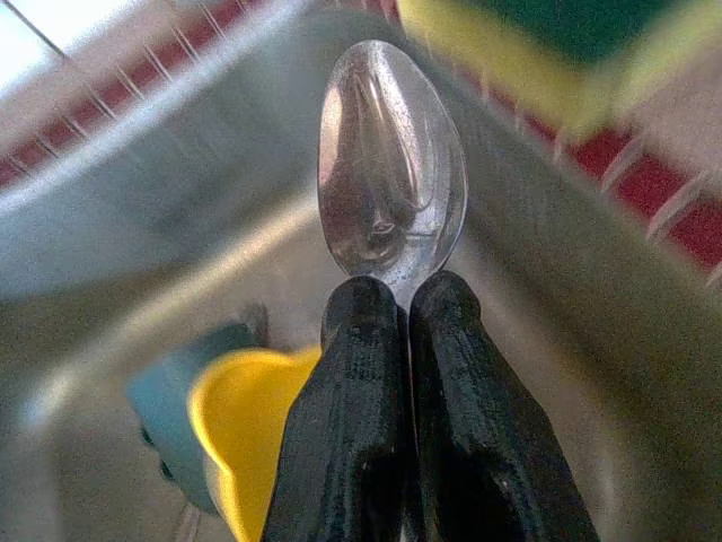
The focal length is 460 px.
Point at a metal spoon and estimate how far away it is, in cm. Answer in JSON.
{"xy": [372, 228], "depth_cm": 12.6}
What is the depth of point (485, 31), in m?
0.151
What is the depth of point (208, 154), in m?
0.279
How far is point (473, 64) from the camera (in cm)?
16.4
